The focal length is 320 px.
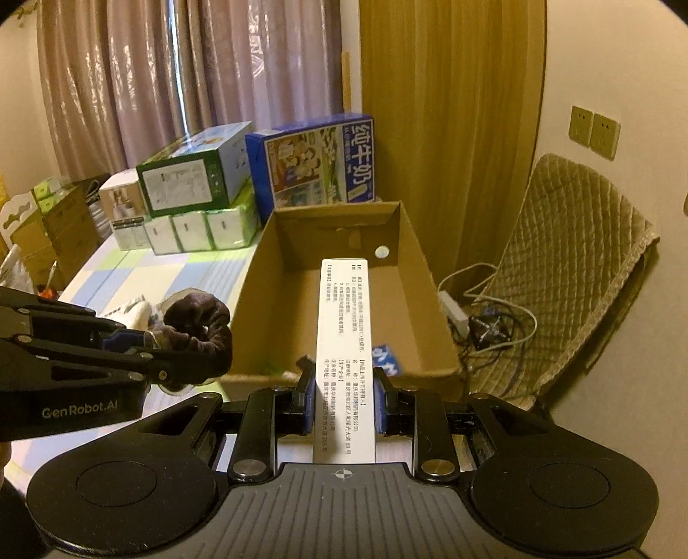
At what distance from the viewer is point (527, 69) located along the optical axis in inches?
22.98

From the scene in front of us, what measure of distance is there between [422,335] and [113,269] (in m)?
0.71

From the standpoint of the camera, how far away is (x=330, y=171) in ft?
2.18

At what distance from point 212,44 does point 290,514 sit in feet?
5.67

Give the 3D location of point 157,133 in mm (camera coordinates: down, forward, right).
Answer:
(-885, 1359, -1000)

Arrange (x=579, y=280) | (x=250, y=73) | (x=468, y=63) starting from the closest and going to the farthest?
(x=579, y=280) < (x=468, y=63) < (x=250, y=73)

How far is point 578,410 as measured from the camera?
0.62m

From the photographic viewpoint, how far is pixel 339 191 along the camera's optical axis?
27.94 inches

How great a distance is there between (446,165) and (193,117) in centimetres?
126.9

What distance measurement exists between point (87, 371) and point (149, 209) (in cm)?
64.6

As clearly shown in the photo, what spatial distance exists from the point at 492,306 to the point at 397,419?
0.91 meters

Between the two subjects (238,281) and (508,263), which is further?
(508,263)

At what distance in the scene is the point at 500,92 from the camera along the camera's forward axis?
0.64 metres

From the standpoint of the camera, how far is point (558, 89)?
557 mm

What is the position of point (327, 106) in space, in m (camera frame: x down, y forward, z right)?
(-0.915, 1.351, -0.072)

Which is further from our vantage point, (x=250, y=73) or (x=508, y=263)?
(x=250, y=73)

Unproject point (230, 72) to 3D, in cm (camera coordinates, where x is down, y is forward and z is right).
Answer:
(-108.6, 120.8, -54.2)

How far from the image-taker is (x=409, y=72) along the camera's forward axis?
2.035 ft

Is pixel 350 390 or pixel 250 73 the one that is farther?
pixel 250 73

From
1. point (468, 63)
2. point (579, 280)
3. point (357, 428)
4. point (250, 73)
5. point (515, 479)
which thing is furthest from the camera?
point (250, 73)

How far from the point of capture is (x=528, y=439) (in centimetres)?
6.1

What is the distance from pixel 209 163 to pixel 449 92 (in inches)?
23.18

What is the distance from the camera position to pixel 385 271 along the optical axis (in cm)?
57.7
